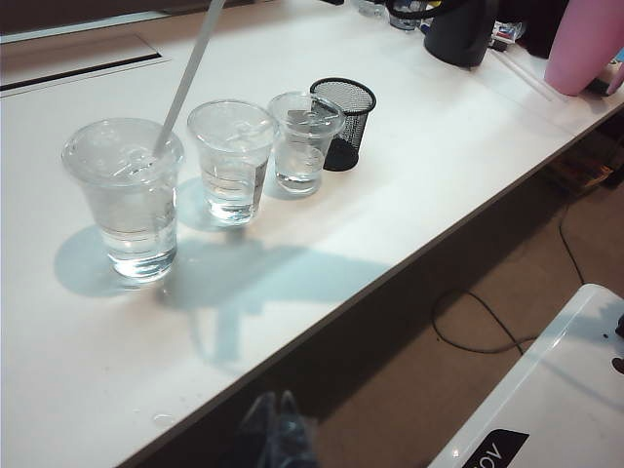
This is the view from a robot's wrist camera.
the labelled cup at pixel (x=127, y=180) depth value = 0.362 m.
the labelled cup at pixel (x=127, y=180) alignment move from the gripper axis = Left by 0.150 m / down by 0.057 m.
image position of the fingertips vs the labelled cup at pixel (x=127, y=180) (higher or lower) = Lower.
